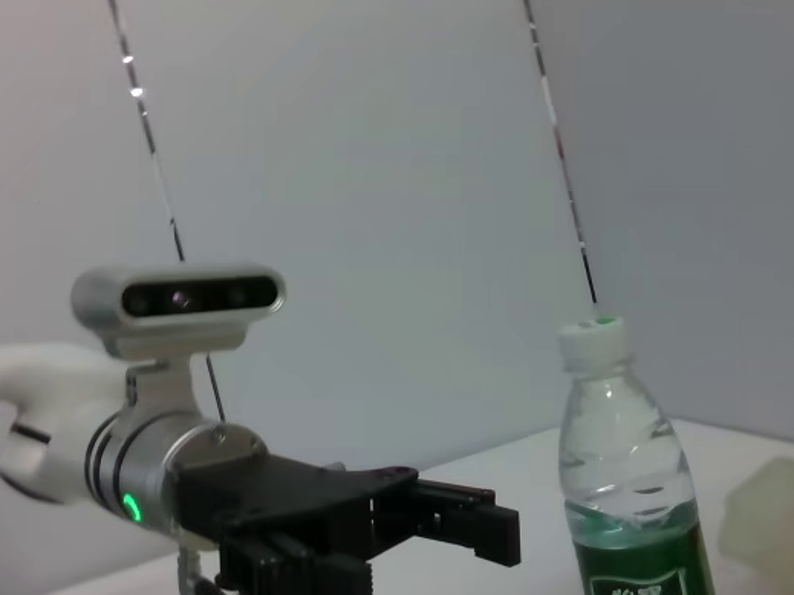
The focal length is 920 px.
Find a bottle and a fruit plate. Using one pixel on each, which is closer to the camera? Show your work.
Bottle: at (626, 484), depth ~ 41.2 cm
Fruit plate: at (779, 517), depth ~ 51.3 cm
Depths: 41.2 < 51.3
Closer to the camera: bottle
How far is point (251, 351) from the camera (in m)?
0.883
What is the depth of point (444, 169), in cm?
94.4
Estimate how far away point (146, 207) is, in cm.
85.5
